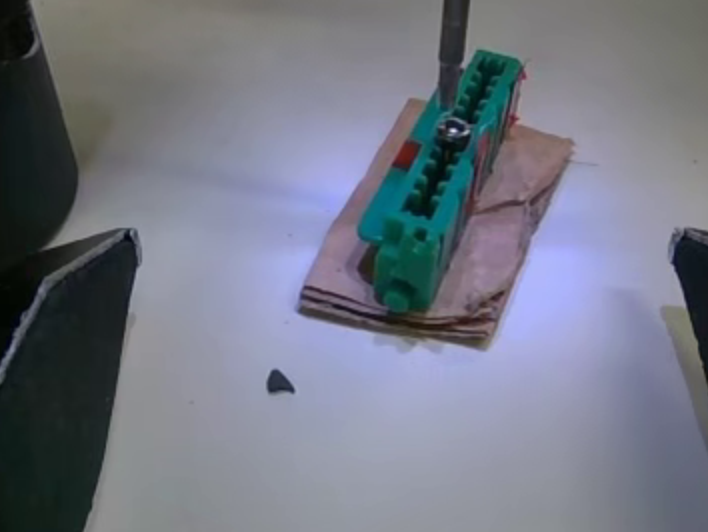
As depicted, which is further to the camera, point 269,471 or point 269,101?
point 269,101

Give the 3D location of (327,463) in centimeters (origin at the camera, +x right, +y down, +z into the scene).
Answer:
(-0.3, 2.4, 9.7)

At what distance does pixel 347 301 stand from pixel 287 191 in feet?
0.086

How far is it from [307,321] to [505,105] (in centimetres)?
4.5

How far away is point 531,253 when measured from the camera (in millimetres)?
120

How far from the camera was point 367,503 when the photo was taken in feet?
0.307

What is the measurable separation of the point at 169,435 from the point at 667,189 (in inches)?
3.45

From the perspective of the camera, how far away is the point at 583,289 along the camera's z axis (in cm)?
11.5

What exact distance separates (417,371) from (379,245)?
17mm

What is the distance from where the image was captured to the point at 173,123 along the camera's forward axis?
0.139 meters

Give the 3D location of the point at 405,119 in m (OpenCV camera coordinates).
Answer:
(0.009, -0.026, 0.138)

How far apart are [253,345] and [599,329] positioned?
48mm

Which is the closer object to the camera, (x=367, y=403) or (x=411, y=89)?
(x=367, y=403)

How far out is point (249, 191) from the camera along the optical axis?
12.8 centimetres

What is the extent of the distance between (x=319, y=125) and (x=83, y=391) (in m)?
0.071

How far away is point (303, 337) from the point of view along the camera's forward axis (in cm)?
10.9

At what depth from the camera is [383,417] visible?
0.101 m

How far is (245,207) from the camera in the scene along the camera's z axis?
12.5 cm

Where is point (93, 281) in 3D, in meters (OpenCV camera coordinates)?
(-0.029, 0.002, 0.088)

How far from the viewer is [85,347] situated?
0.279ft

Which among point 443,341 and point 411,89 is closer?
point 443,341
